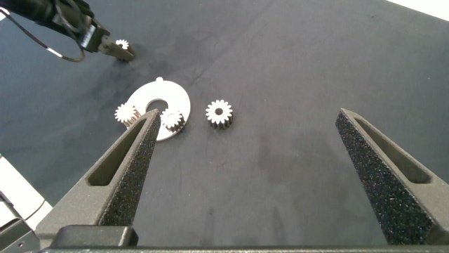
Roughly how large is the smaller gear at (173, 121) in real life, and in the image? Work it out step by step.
Actual size ≈ 5.0 cm
Edges: (163, 111), (181, 128)
Apparent size = sqrt((181 - 163)^2 + (128 - 111)^2) = 25 px
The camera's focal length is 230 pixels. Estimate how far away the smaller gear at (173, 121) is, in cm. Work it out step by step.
Distance = focal length * actual size / apparent size = 230 * 5.0 / 25 = 46.0 cm
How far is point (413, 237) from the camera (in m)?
0.071
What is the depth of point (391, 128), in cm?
42.4
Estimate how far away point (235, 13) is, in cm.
58.5
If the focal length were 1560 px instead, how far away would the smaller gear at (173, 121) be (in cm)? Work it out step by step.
Distance = focal length * actual size / apparent size = 1560 * 5.0 / 25 = 312.0 cm
